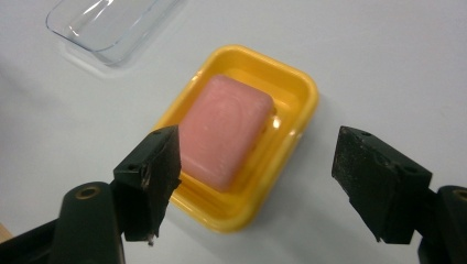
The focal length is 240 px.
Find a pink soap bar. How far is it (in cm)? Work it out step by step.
Position in the image: (220, 125)
Opposite edges: (191, 176), (245, 85)
Span in the image = √((245 - 191)² + (176 - 85)²) = 106 px
Physical span ≈ 7.5 cm
Distance from the camera = focal length · physical span / span in the image = 240 · 7.5 / 106 = 17.0 cm
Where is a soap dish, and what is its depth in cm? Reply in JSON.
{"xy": [224, 210], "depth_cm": 16.6}
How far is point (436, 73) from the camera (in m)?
0.210
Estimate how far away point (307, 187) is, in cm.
18.3
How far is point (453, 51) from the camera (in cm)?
21.6
